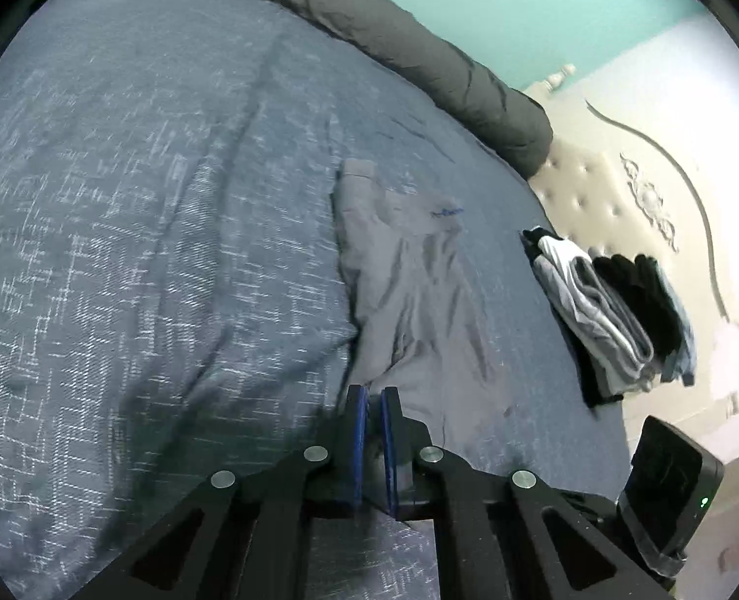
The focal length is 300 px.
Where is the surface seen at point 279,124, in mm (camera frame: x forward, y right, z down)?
(214, -74, -146)

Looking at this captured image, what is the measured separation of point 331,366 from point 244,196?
0.11 m

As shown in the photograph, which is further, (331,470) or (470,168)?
(470,168)

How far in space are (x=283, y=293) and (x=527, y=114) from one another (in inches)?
40.29

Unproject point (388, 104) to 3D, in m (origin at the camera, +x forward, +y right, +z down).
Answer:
(0.434, 0.031, -0.330)

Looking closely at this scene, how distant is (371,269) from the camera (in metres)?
0.20

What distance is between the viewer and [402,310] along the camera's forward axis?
201 mm

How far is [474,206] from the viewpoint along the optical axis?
1.510 ft

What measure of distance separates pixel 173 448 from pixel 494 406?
244mm

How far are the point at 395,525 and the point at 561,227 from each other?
102.5 centimetres

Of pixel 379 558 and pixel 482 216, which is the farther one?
pixel 482 216

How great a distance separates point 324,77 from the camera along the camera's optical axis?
0.33m

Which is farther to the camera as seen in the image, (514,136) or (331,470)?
(514,136)

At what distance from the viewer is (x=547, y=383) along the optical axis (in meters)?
0.35

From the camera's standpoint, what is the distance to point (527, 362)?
0.34m

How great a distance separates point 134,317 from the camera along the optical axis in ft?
0.32

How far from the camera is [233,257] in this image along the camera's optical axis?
0.14 metres
